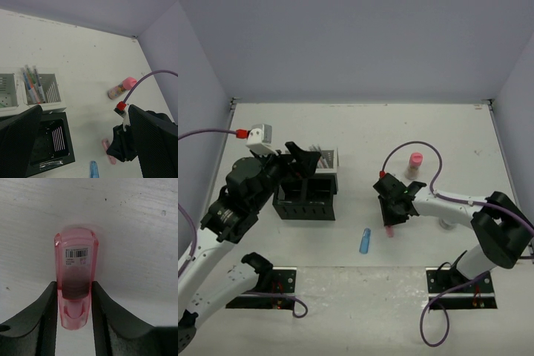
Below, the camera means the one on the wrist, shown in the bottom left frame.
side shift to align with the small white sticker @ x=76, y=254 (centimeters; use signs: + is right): 0.1
